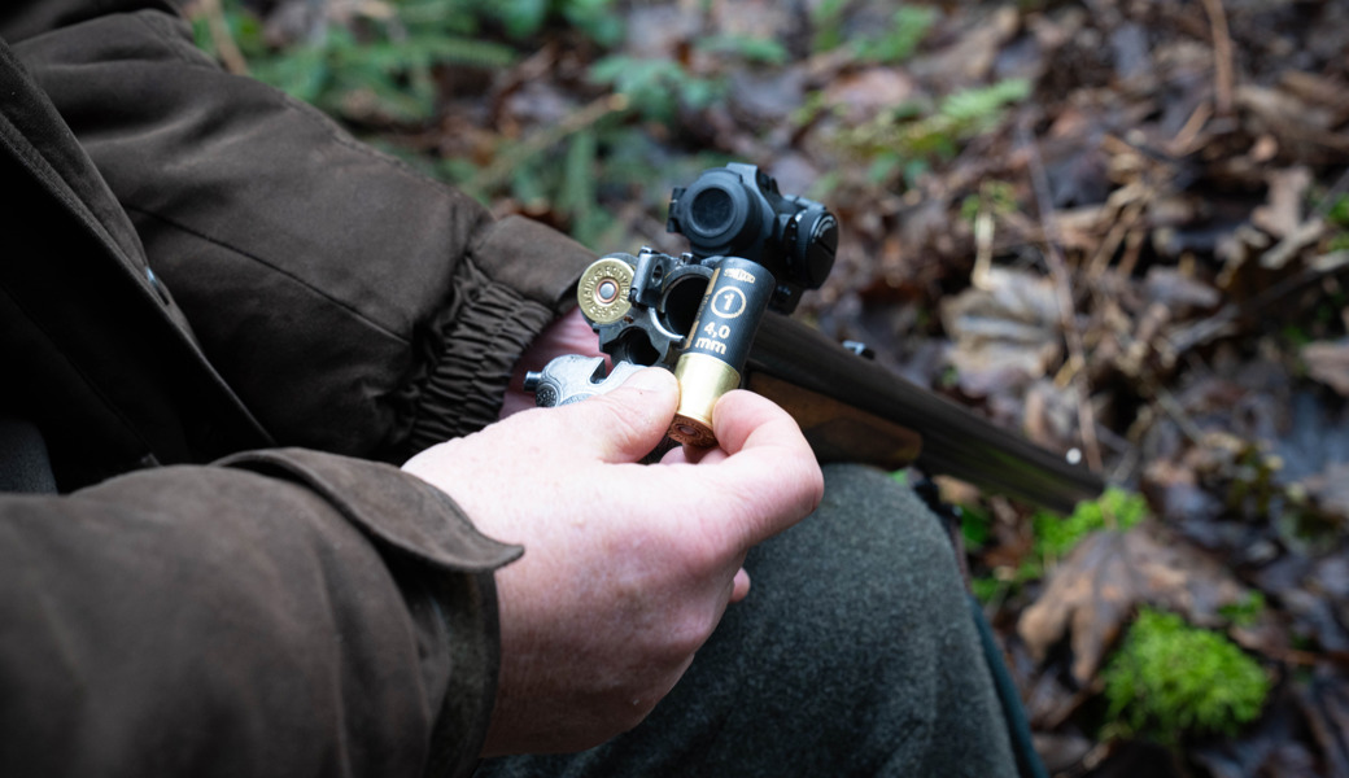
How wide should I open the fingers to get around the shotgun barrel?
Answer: 3.8 cm
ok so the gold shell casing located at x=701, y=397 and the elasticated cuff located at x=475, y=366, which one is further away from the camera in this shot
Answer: The elasticated cuff
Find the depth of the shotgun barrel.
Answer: 47.0 cm
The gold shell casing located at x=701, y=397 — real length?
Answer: 2.6 cm
